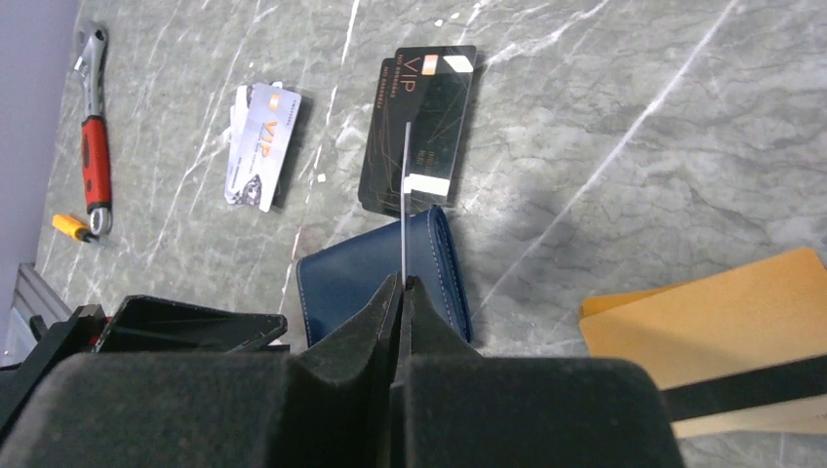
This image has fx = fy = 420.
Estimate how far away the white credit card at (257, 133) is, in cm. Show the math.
Actual size: about 9.0 cm
Endpoints: (239, 203), (271, 86)
Apparent size = sqrt((271 - 239)^2 + (203 - 86)^2) = 121 px
Distance from the camera = focal length * actual size / apparent size = 420 * 9.0 / 121 = 31.2 cm
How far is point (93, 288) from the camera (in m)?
0.48
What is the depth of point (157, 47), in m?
0.42
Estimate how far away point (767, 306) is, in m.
0.15
